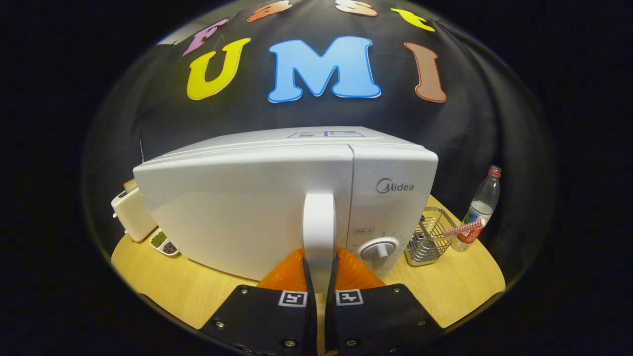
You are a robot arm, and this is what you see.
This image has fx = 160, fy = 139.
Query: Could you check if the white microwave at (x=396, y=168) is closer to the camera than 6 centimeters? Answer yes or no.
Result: No.
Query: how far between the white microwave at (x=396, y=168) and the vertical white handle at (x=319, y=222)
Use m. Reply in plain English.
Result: Going straight from the white microwave at (x=396, y=168) to the vertical white handle at (x=319, y=222) covers 0.068 meters.
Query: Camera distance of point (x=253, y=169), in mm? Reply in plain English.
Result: The depth of point (x=253, y=169) is 109 millimeters.
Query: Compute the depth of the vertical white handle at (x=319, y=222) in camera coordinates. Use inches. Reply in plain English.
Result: In camera coordinates, the vertical white handle at (x=319, y=222) has a depth of 4.0 inches.
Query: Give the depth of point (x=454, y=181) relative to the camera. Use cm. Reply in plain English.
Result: Along the camera's viewing axis, point (x=454, y=181) is 45.0 centimeters out.
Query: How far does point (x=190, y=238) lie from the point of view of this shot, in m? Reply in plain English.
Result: In this image, the depth of point (x=190, y=238) is roughly 0.156 meters.
